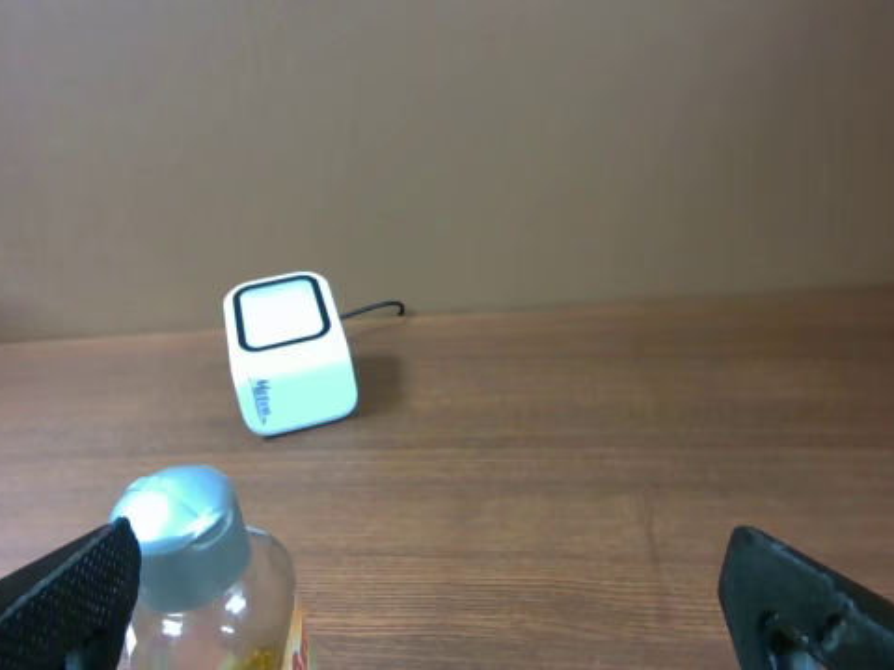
In the wrist view, how should the gripper be shifted to sit in line with the bottle at column 218, row 615 in cm?
Answer: left 5.5 and down 5.9
Need depth of the bottle at column 218, row 615 from the camera. Report lengths in cm.
Answer: 15.5
